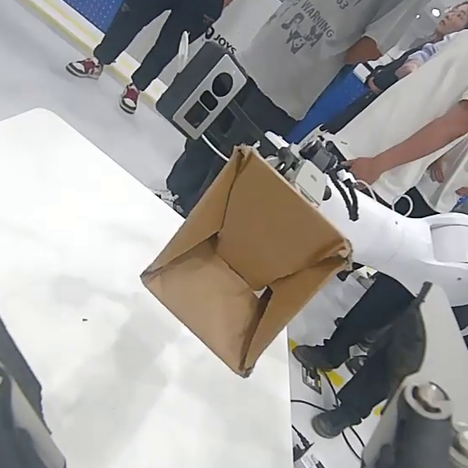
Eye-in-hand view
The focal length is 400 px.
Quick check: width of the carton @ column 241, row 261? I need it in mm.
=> About 87 mm, judging by the image.
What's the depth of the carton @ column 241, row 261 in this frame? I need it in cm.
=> 21.8 cm or so.
